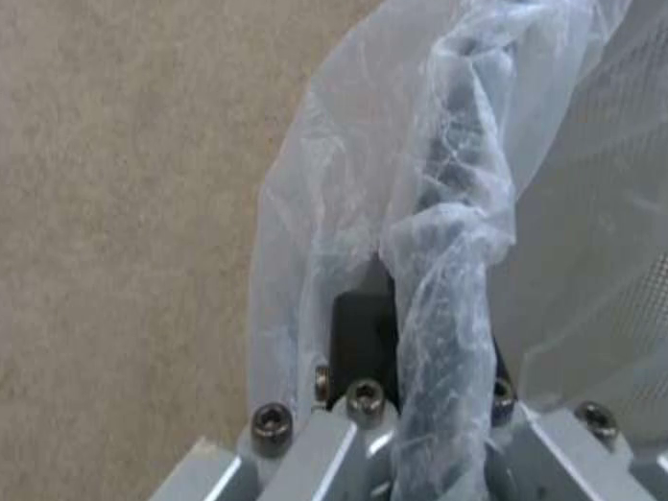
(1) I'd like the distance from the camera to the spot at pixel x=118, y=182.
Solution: around 0.443 metres
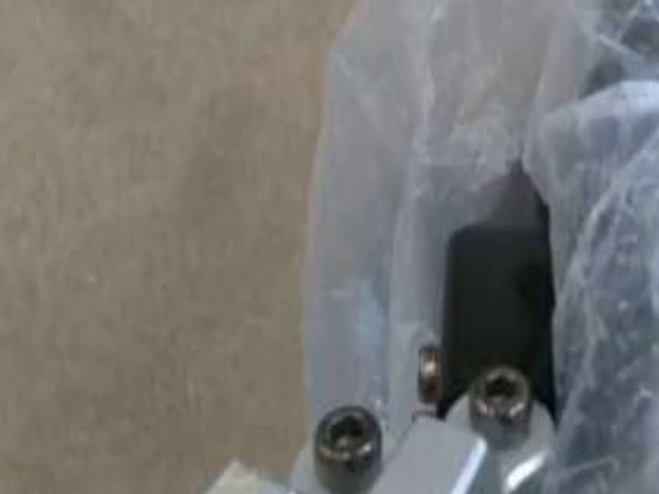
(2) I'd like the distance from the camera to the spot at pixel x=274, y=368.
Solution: around 0.441 metres
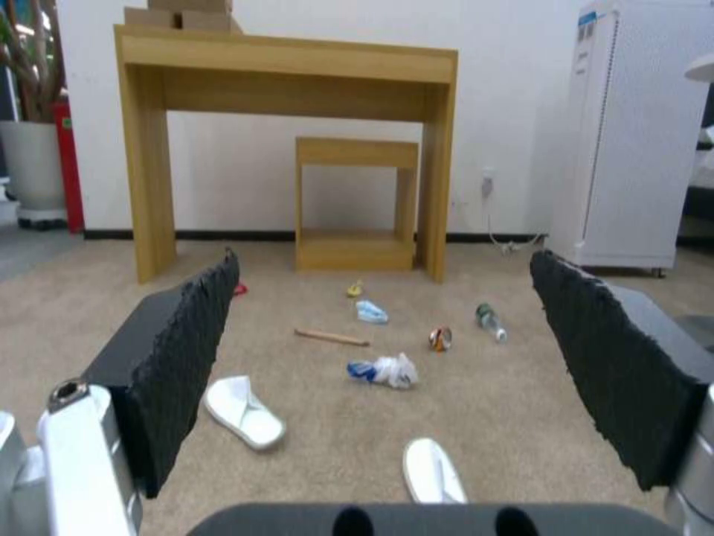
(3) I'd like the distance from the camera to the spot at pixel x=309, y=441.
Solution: around 0.805 metres
